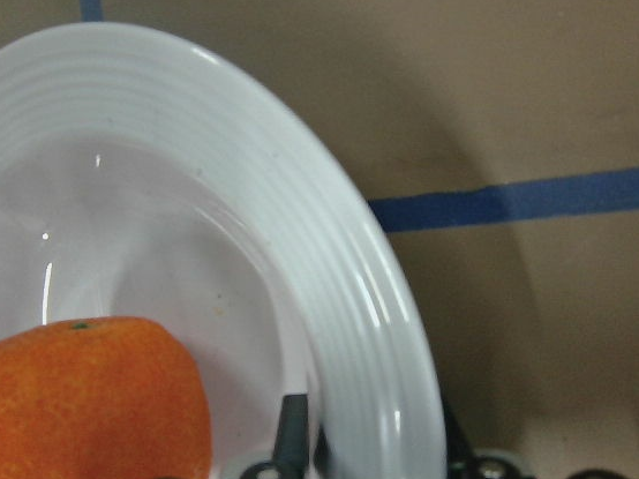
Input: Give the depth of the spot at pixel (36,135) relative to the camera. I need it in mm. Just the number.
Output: 162
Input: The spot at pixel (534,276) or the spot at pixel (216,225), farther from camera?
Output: spot at pixel (216,225)
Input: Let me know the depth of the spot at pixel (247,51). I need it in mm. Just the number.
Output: 166
